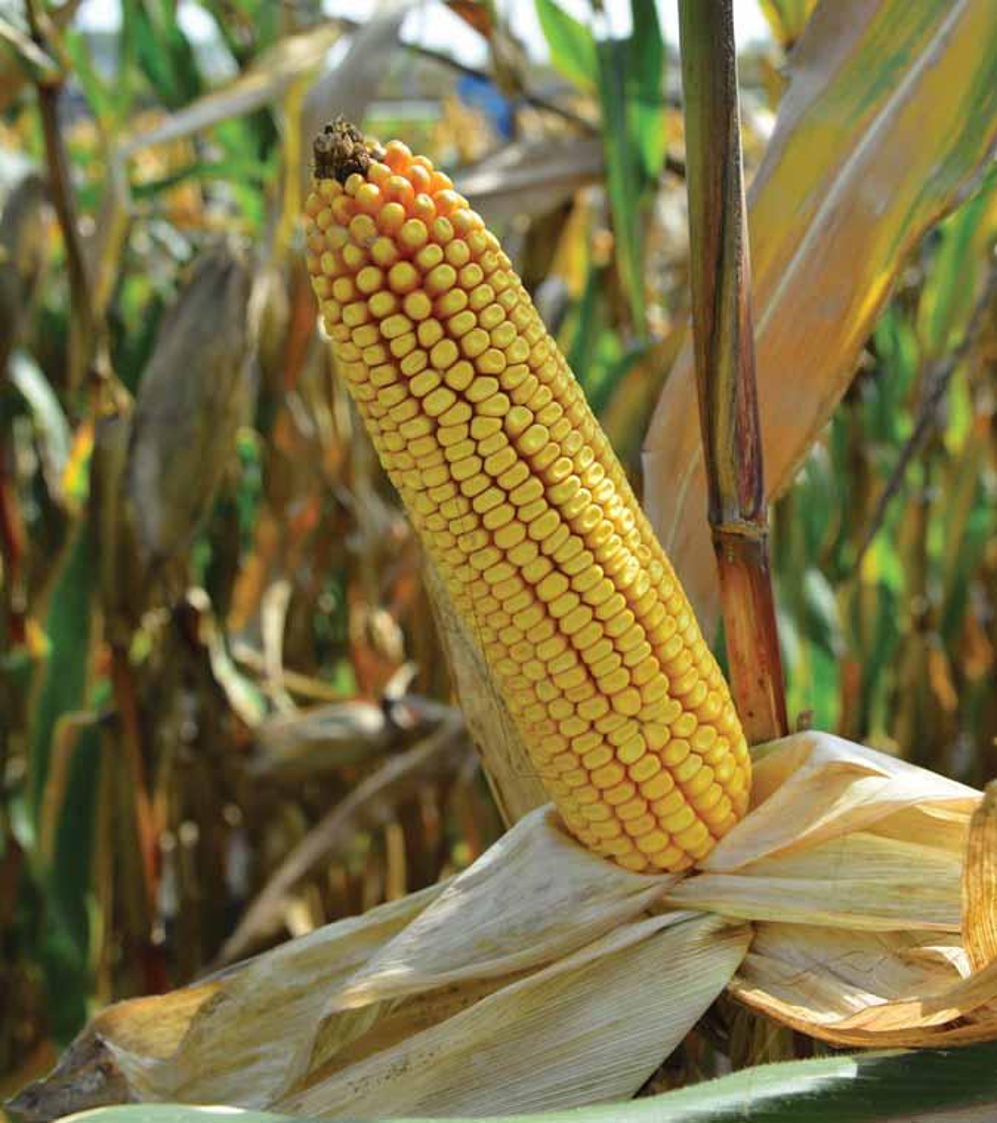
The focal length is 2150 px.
### Camera distance of the corn cob @ [524, 511]?
49.7 centimeters

### I want to know how far the spot at pixel [537, 537] is from the camera.
50.0 centimeters

### depth from camera for the spot at pixel [809, 919]
51.6 centimeters

### Tell me if the spot at pixel [839, 262] is nearer to the camera than 100 centimeters.
yes

### I'm wondering how far the spot at pixel [839, 262] is from the corn cob @ [524, 511].
13.2 centimeters

### does the camera sit more than 100 centimeters from the spot at pixel [735, 956]
no

